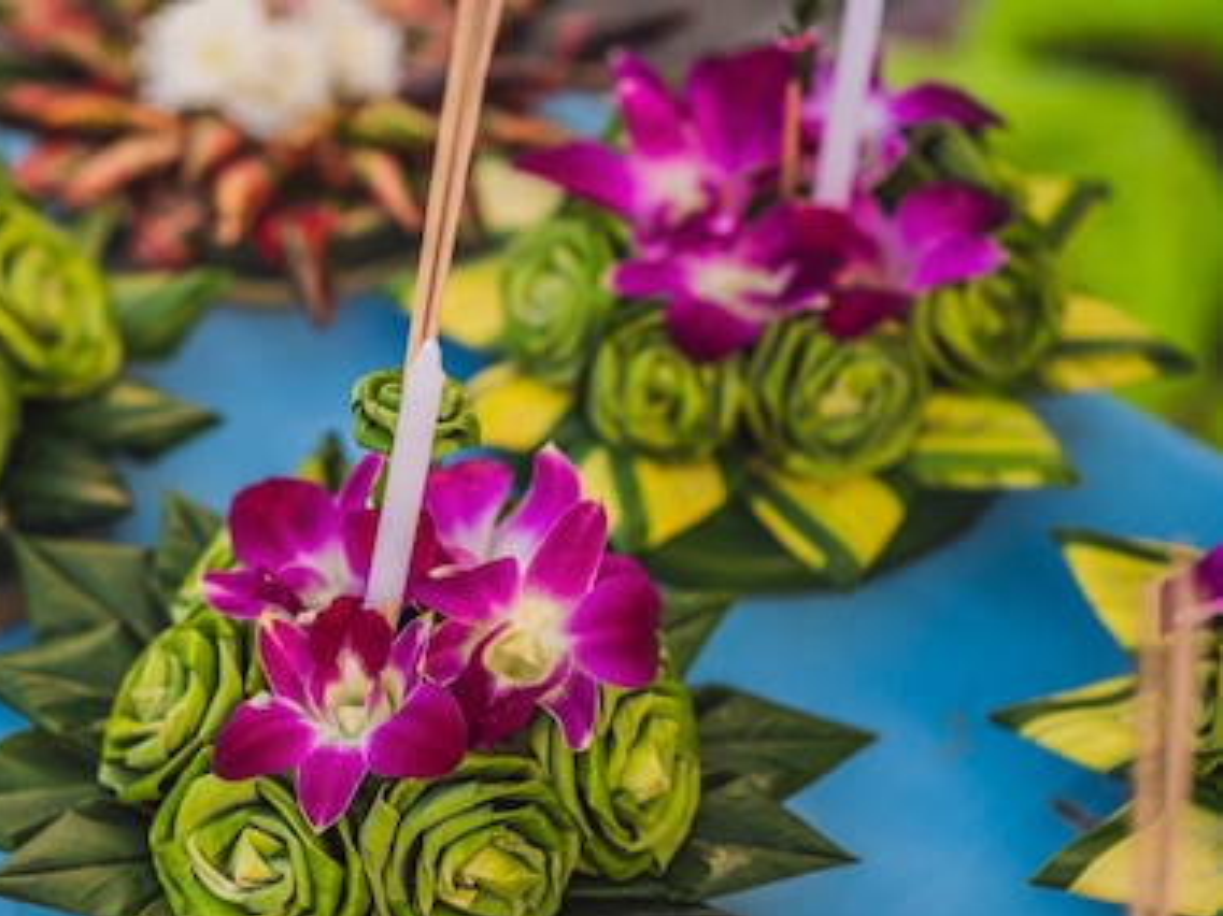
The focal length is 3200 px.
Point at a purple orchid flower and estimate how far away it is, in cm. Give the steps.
Position in the image: (537, 598)
Edges: (488, 462), (585, 743)
Span in pixels = √((585 − 488)² + (743 − 462)²) = 297 px
Actual span ≈ 6.5 cm
Distance = focal length × actual span ÷ span in pixels = 3200 × 6.5 ÷ 297 = 70.0 cm
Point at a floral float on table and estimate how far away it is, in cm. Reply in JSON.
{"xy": [385, 807], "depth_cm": 69.3}
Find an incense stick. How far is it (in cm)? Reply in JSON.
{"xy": [1160, 827], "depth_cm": 62.4}
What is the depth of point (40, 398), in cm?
88.8
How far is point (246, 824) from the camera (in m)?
0.701
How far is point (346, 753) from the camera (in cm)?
68.9
